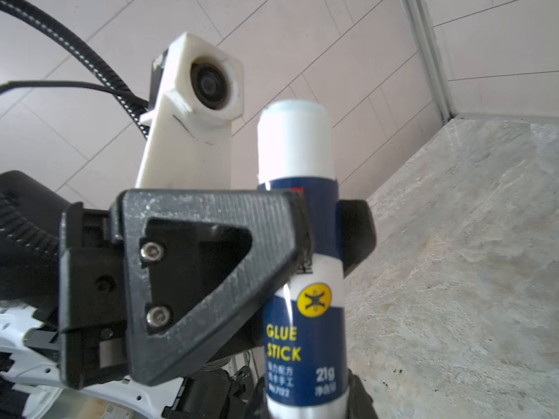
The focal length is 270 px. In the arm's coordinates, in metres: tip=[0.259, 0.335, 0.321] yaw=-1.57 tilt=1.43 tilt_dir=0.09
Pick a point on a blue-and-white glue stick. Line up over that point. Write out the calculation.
Blue-and-white glue stick: pixel (305, 309)
Where the gripper would land: (308, 392)
Offset right in the image ≈ 0.021 m
Offset up in the image ≈ 0.001 m
Image right, in the arm's axes = (cos(yaw), sin(yaw)) = (cos(-1.57), sin(-1.57)) = (0.001, -1.000)
Image up, in the arm's axes = (-sin(yaw), cos(yaw)) = (1.000, 0.001)
Move = offset right × image right + offset up × image up = 0.021 × (0.001, -1.000) + 0.001 × (1.000, 0.001) = (0.001, -0.021) m
New position = tip + move = (0.259, 0.335) + (0.001, -0.021) = (0.260, 0.314) m
Distance to move = √(0.001² + (-0.021)²) = 0.021 m
Lined up before moving (within 0.02 m)? 0.021 ≥ 0.02, so no
